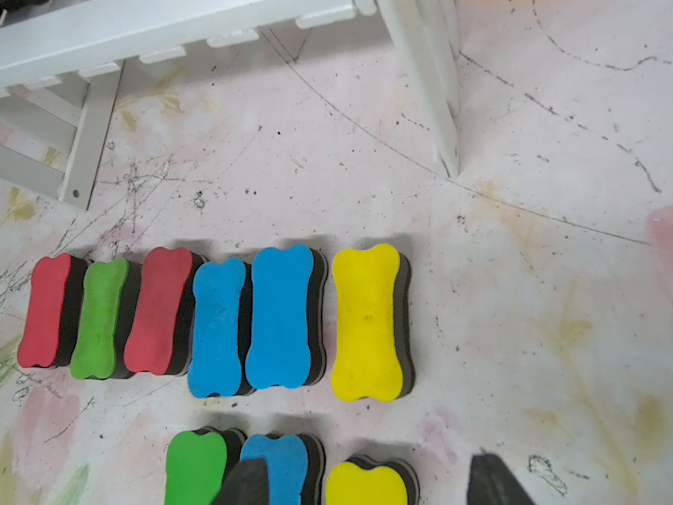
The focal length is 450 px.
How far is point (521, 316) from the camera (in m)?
0.216
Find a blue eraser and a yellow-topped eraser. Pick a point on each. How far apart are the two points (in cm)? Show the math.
Blue eraser: pixel (286, 353), depth ≈ 23.4 cm
Yellow-topped eraser: pixel (371, 275), depth ≈ 22.7 cm
Gap across the image ≈ 5.9 cm
Depth gap = 23.4 - 22.7 = 0.7 cm
Total distance = √(gap across the image² + depth gap²) = √(5.9² + 0.7²) = 5.9 cm
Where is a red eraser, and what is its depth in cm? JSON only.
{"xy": [157, 347], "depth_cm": 26.5}
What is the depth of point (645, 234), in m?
0.206
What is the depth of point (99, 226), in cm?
34.1
